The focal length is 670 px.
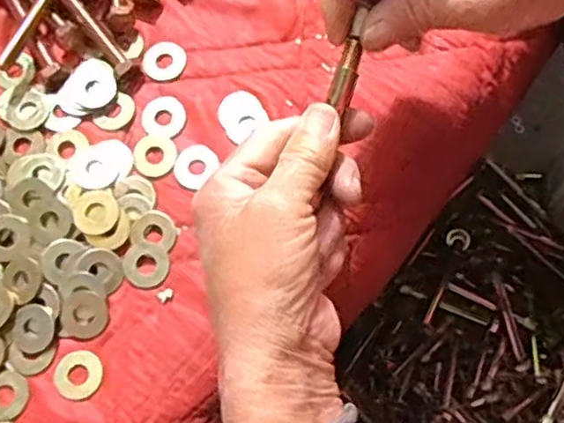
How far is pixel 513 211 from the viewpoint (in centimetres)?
76.8

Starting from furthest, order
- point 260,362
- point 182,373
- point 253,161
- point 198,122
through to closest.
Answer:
1. point 198,122
2. point 182,373
3. point 253,161
4. point 260,362

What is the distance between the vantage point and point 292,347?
0.261 m

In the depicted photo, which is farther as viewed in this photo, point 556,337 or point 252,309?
point 556,337

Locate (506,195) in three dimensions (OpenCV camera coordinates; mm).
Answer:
(264, -19, 774)

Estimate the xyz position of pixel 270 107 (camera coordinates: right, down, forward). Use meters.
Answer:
(-0.006, -0.060, 0.384)

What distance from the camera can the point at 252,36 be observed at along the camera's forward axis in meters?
0.396

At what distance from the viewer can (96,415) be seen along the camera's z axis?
0.341 meters

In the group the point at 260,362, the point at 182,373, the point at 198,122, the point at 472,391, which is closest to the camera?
the point at 260,362

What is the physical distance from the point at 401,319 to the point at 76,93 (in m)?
0.412

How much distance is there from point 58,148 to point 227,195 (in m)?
0.140

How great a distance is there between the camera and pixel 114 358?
1.151ft

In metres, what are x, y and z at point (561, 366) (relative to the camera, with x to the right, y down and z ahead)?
(0.288, 0.159, 0.674)

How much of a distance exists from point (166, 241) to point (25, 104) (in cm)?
11.8

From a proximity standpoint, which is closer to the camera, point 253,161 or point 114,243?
point 253,161

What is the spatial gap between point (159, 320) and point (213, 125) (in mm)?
113

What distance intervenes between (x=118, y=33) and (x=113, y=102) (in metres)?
0.047

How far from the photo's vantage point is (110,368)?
0.349 meters

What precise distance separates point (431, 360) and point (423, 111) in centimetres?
37.1

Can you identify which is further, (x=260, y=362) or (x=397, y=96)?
(x=397, y=96)

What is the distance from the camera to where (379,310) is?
0.676m

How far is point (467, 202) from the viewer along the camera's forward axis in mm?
766

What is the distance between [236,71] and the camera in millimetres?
391
